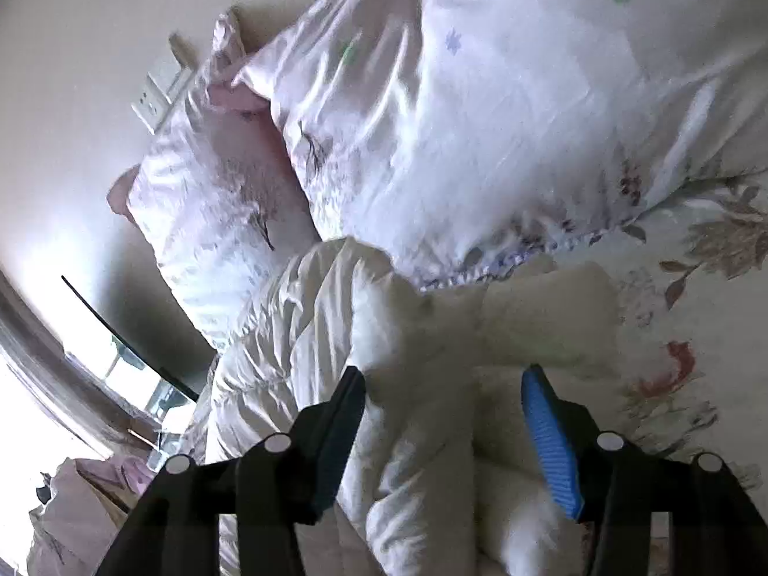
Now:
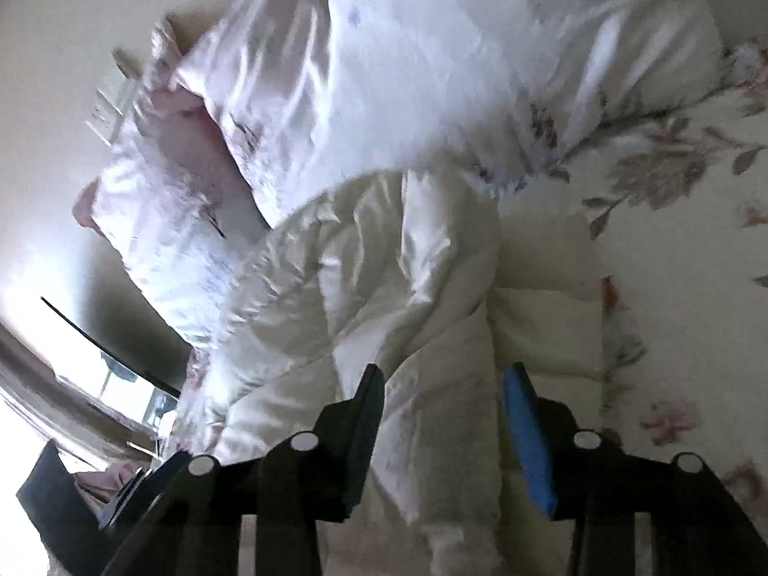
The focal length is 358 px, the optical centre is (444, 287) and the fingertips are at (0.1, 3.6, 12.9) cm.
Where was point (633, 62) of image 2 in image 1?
[720, 129]
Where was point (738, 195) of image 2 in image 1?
out of view
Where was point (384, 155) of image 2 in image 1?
[470, 195]
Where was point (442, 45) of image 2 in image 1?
[548, 88]
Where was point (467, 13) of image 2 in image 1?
[577, 59]
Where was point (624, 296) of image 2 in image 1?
[699, 362]
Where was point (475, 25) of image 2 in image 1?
[584, 73]
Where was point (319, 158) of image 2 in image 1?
[397, 186]
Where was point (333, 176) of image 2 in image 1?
[410, 208]
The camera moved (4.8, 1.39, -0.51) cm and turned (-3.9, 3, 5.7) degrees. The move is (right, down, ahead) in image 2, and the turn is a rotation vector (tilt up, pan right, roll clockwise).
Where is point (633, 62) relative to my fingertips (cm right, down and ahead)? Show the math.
Match in image 1: (720, 129)
Lens distortion: too large to triangulate
Estimated depth ≈ 20.6 cm
Right of the camera ≈ 14.6 cm
Down from the camera ≈ -17.3 cm
Offset = (right, down, depth) - fingertips = (14.6, -17.3, 20.6) - (0.1, 3.6, 12.9) = (14.5, -20.9, 7.7) cm
Between the fingers? no
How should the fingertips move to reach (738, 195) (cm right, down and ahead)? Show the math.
Match in image 1: out of view, so can't triangulate
Estimated depth ≈ 17.3 cm
Right of the camera ≈ 19.8 cm
Down from the camera ≈ -6.2 cm
Offset = (right, down, depth) - fingertips = (19.8, -6.2, 17.3) - (0.1, 3.6, 12.9) = (19.7, -9.8, 4.4) cm
Between the fingers? no
